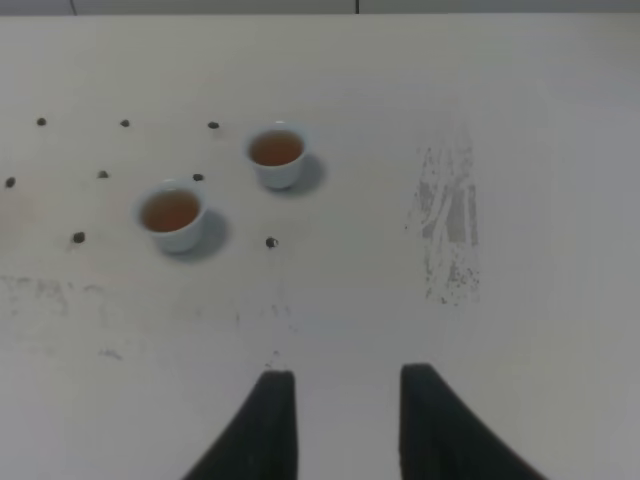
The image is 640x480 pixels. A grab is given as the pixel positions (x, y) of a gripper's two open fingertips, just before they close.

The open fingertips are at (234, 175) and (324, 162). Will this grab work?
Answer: Yes

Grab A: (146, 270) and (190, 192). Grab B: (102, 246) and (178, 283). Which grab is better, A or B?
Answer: A

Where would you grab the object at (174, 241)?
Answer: [[128, 247], [225, 214]]

